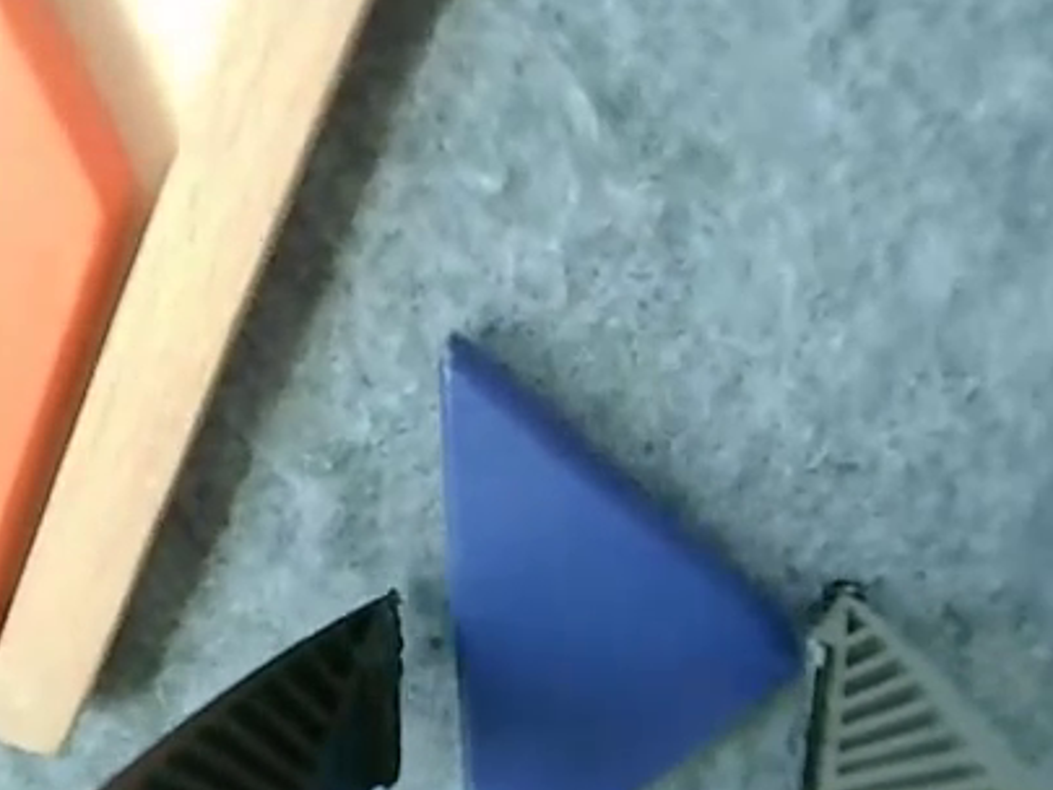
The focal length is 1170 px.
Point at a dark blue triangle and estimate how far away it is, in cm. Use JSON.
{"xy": [586, 622], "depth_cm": 11.7}
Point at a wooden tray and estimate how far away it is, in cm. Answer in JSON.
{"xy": [237, 242], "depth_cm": 10.2}
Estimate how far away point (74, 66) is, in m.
0.100
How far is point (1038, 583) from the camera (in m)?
0.120
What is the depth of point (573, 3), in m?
0.100
